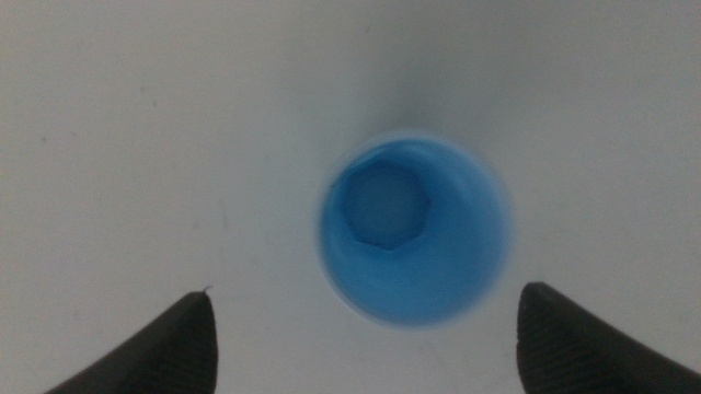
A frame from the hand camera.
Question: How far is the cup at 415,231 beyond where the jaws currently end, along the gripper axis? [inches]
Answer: 5.1

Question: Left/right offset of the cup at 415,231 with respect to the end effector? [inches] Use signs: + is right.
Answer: +1.1

